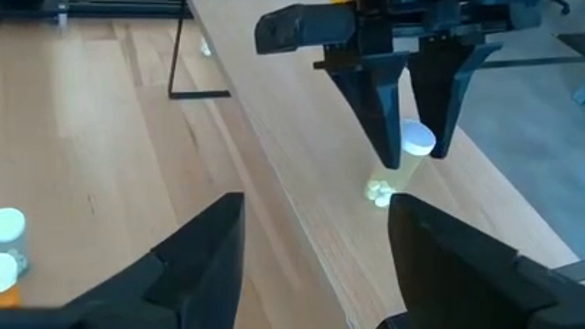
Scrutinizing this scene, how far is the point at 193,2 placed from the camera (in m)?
0.463

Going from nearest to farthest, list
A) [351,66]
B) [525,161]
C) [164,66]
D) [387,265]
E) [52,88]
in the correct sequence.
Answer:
1. [351,66]
2. [387,265]
3. [52,88]
4. [164,66]
5. [525,161]

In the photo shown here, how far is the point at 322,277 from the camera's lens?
0.910 ft

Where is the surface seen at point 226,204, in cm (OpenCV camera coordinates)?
(-1.5, 0.9, 10.1)

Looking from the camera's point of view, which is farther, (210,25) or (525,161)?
(525,161)

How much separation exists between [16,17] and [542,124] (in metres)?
2.685

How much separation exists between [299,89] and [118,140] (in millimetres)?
226

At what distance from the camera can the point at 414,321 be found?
0.306ft

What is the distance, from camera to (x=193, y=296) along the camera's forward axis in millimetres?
67

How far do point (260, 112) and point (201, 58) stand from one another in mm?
335

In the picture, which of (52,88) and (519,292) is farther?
(52,88)

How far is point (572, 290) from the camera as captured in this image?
0.065 m

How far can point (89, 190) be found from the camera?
0.444 m

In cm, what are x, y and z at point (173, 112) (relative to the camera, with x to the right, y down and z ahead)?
(-14.8, -6.4, 56.0)

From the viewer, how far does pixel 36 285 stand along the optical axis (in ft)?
1.200

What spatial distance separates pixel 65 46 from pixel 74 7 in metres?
0.080

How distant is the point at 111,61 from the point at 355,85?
435 millimetres

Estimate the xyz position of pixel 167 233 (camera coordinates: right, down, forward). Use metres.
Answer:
(-0.120, 0.065, 0.436)

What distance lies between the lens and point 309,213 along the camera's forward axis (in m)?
0.303

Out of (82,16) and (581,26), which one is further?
(581,26)

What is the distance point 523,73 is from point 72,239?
3183mm

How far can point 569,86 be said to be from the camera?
3.081 metres

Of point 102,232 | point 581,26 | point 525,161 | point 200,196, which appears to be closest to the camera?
point 102,232
